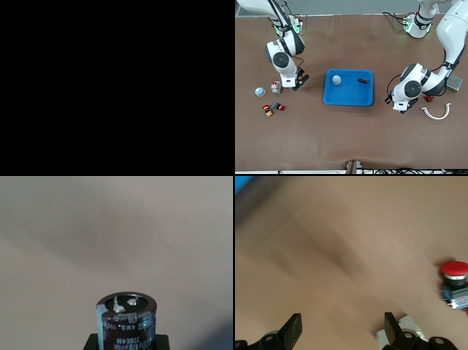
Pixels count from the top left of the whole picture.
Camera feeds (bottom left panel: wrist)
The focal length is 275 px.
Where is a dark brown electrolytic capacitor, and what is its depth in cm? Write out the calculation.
Position in the image: (126, 338)
Edge pixels: (98, 345), (154, 345)
Apparent size = 154 − 98 = 56 px
Real size ≈ 2.8 cm
Distance = focal length × real size ÷ apparent size = 275 × 2.8 ÷ 56 = 13.8 cm
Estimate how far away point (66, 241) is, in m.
0.246
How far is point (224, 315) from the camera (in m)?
0.251
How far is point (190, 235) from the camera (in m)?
0.230
